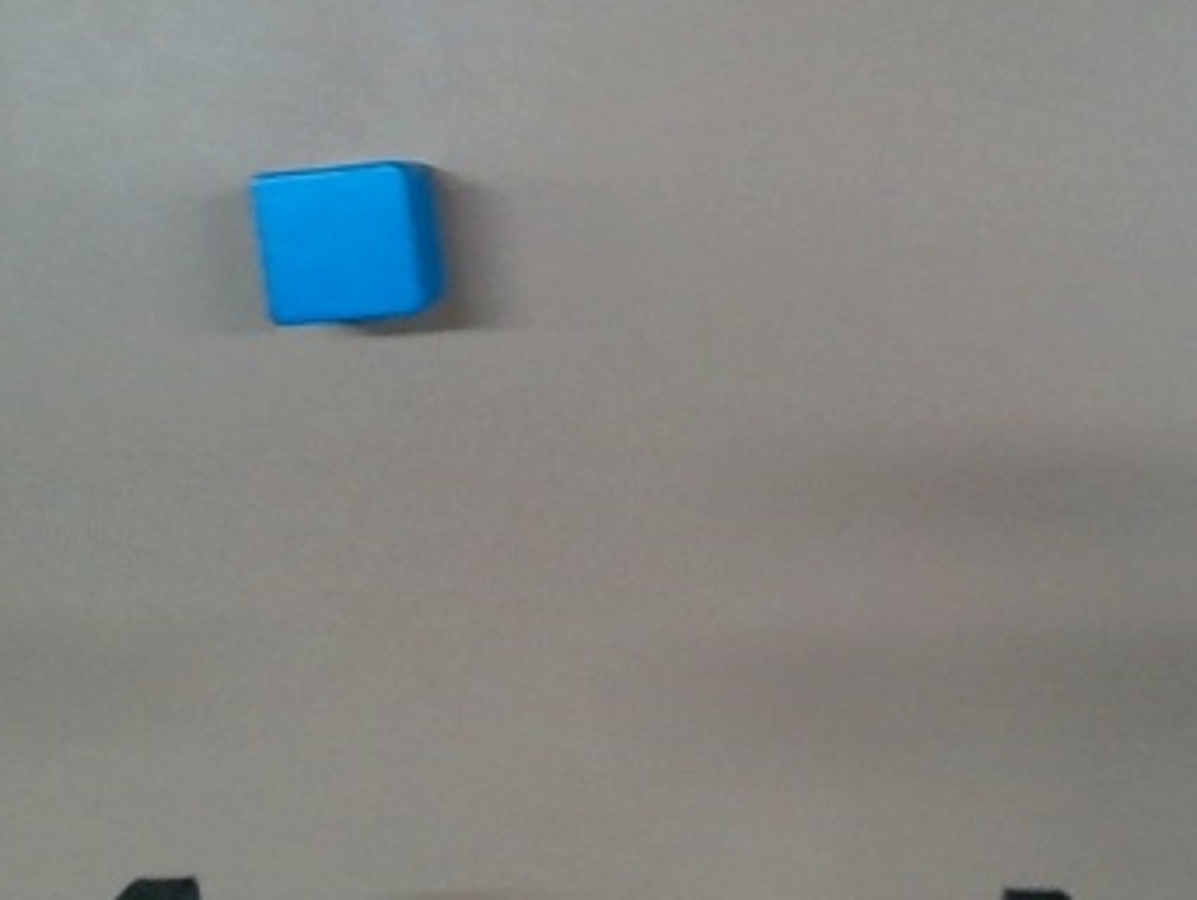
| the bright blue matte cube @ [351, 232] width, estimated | 56 millimeters |
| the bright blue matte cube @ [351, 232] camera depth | 435 millimeters |
